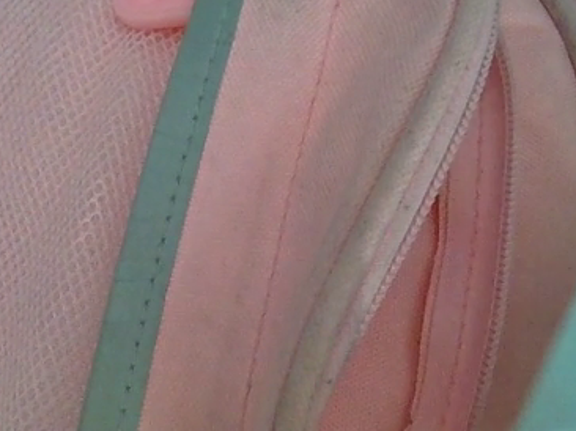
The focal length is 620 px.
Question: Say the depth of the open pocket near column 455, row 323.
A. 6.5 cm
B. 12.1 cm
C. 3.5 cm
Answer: B.

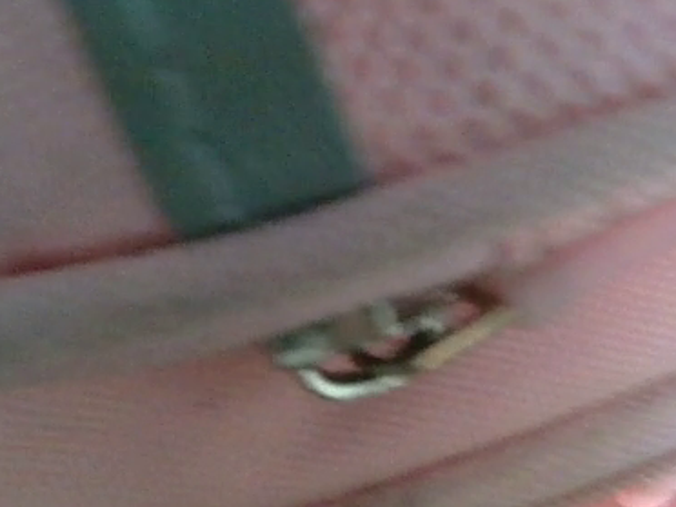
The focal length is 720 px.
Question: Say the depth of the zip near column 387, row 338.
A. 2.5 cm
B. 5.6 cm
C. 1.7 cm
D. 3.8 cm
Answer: B.

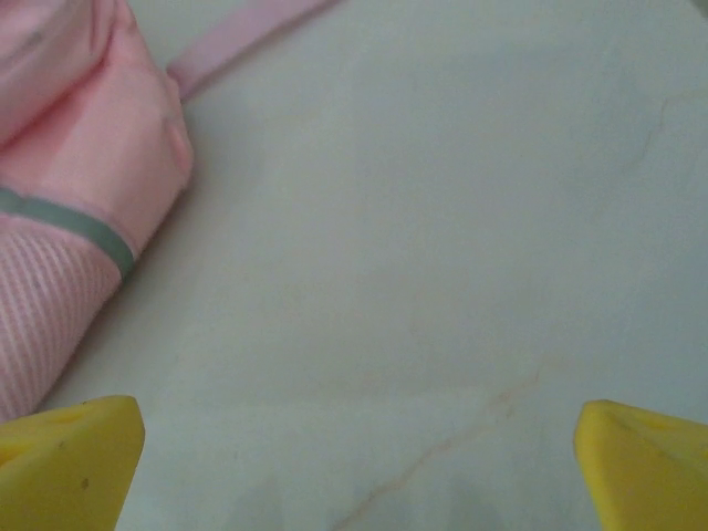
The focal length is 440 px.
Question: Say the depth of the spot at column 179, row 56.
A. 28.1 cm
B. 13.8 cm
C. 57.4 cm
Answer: A.

